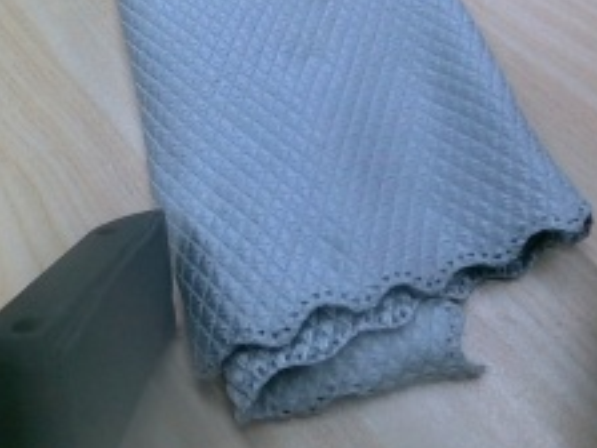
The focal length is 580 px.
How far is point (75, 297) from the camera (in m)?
0.065
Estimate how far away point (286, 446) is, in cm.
9.3
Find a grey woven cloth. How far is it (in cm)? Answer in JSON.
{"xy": [363, 188], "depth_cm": 10.5}
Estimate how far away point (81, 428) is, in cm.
6.2
